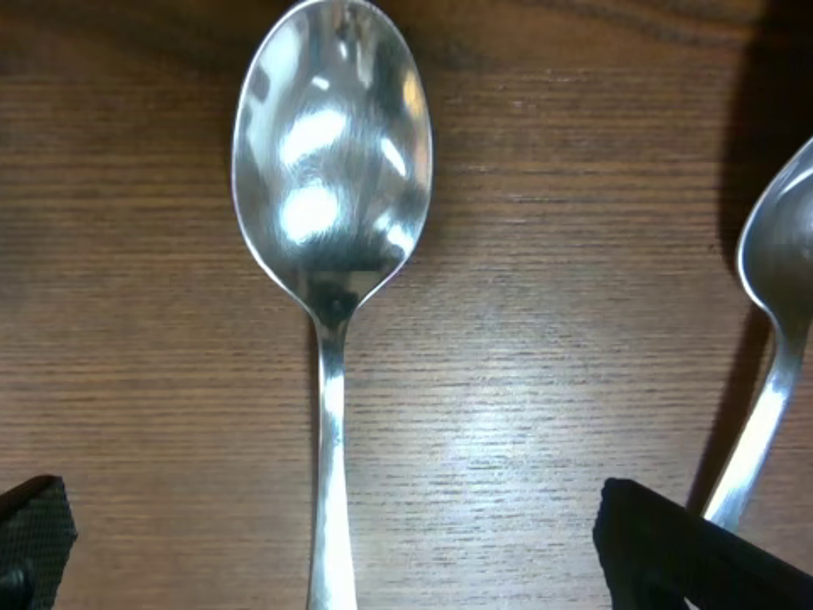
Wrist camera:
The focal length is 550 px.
Can you tell me the distance from the gripper's fingers to the long shiny metal handle at (334, 568)? I need it in millimetres. Format: JSON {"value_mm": 79}
Is the spoon at (808, 234) further left than the gripper is? Format: JSON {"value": false}
Give the along-axis distance from the fingertip plane to the spoon at (808, 234). I need it in millimetres. Format: JSON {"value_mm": 43}
Vertical misalignment, gripper frame, to the spoon at (808, 234): how much and which way? I need it in millimetres. Format: JSON Count up as positive. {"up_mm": 35}
